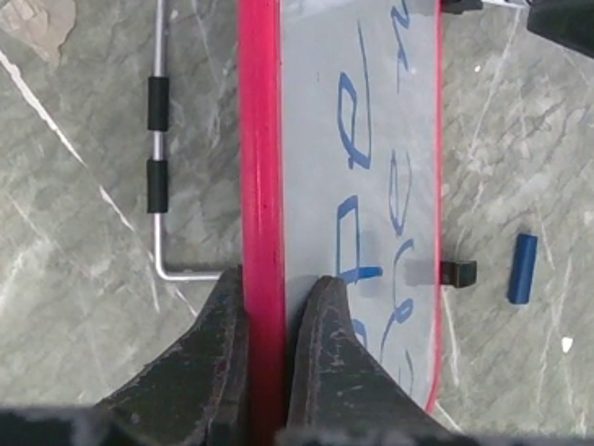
the spot at pixel (464,15) camera distance = 39.7 centimetres
the spot at pixel (562,288) distance to camera = 43.4 centimetres
viewer distance to the spot at pixel (111,34) = 33.6 centimetres
the spot at pixel (233,118) depth = 35.8 centimetres
camera-to-spot at pixel (82,77) distance = 33.4 centimetres
depth of the spot at pixel (209,106) = 35.3 centimetres
true distance the spot at pixel (233,118) to the spot at pixel (562,288) = 23.2 centimetres
the spot at pixel (31,207) distance to camera = 33.2 centimetres
